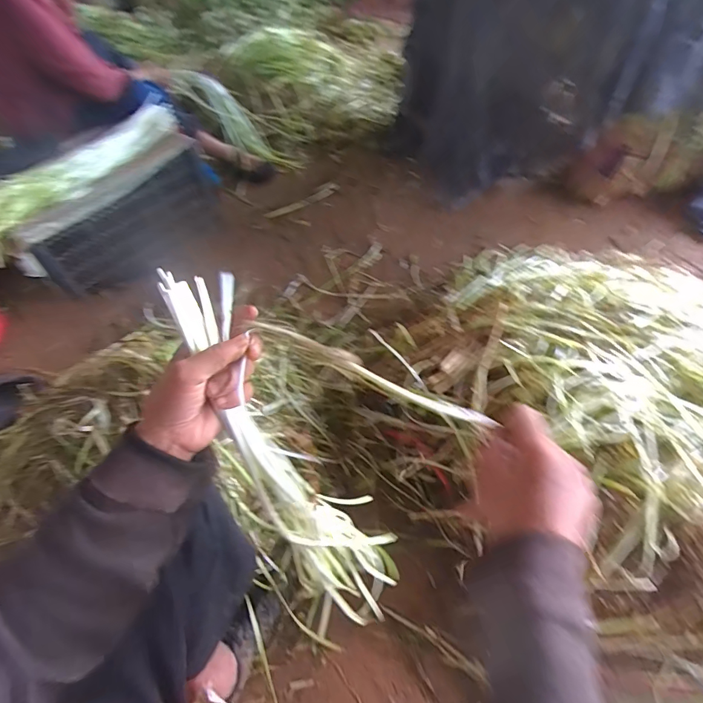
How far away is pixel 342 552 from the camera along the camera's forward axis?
61.1cm

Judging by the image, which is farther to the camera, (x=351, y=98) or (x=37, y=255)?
(x=351, y=98)

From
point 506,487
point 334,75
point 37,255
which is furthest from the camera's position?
point 334,75

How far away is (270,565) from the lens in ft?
2.28

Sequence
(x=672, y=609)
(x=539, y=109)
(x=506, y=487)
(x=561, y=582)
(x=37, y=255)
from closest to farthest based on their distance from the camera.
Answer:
1. (x=561, y=582)
2. (x=506, y=487)
3. (x=672, y=609)
4. (x=37, y=255)
5. (x=539, y=109)

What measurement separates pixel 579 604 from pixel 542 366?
46.6 cm

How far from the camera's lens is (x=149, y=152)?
1.15m

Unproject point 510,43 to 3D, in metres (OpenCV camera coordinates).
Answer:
(0.455, -0.883, 1.200)

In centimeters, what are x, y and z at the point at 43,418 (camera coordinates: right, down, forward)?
(-56.5, 12.4, 77.0)

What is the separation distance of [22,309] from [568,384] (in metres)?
1.44

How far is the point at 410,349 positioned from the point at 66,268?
0.92m

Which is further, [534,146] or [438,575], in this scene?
[534,146]

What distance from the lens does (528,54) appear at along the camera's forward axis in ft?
3.93

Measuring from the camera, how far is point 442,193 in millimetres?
1343

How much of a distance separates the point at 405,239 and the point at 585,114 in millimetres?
593

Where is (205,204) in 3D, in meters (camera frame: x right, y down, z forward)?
(-0.456, -0.458, 1.307)

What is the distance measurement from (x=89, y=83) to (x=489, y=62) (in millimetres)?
1166

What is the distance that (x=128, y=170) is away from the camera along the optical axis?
1115 millimetres

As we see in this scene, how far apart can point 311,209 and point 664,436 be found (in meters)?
1.16

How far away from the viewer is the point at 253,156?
1.66 m

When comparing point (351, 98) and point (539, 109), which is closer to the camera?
point (539, 109)

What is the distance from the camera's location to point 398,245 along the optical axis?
1.32 metres

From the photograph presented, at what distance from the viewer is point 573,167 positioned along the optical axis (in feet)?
4.22
